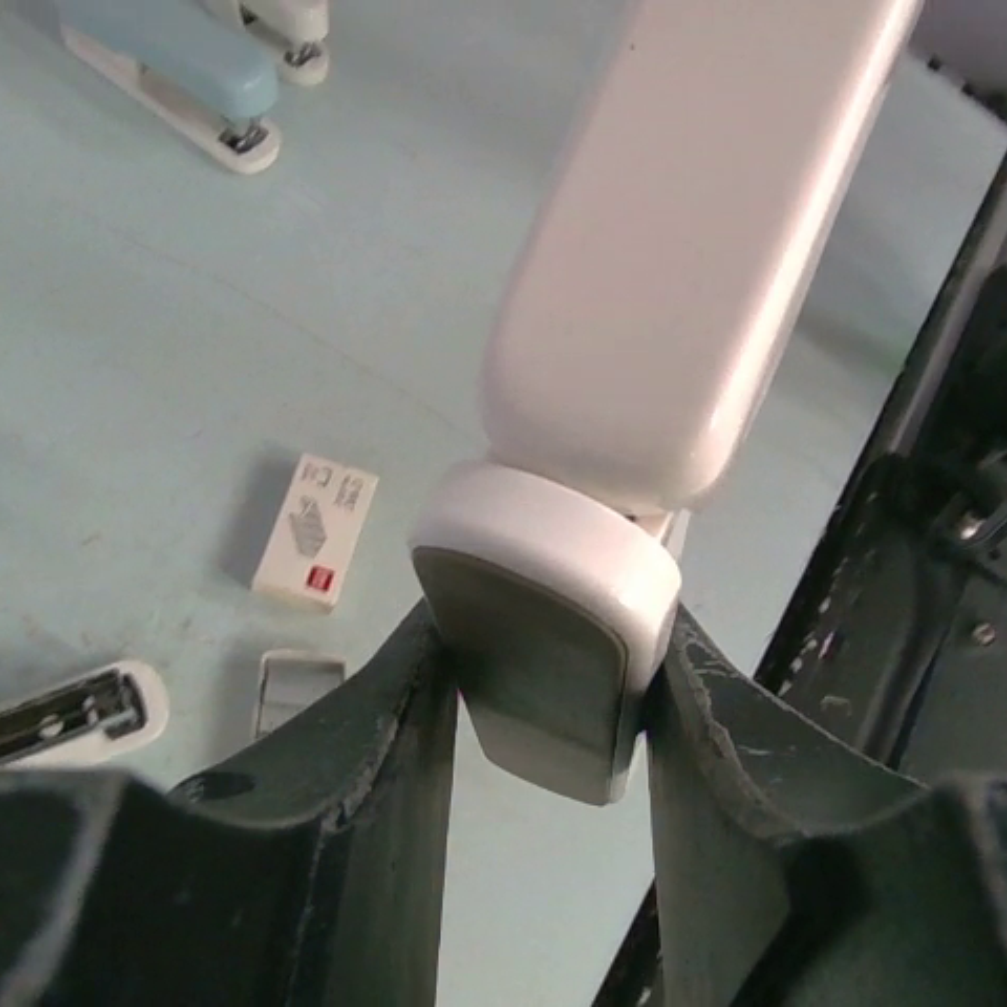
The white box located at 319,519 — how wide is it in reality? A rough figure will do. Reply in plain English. That'd be about 3 cm.
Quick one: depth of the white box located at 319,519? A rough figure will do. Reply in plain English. Estimated at 34 cm.
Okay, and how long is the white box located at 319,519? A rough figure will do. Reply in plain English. It's about 5 cm long.
